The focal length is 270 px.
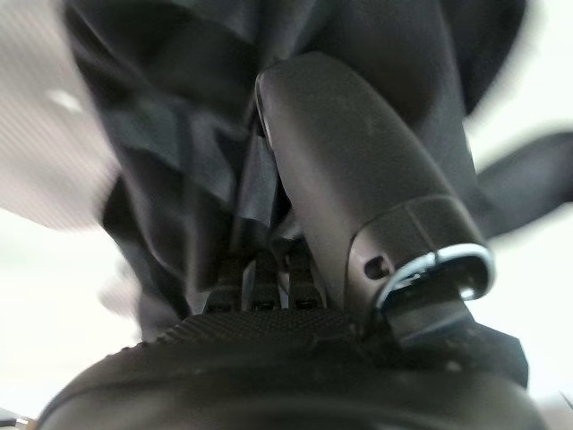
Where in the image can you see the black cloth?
(178, 134)

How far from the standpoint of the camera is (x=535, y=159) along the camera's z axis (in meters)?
0.201
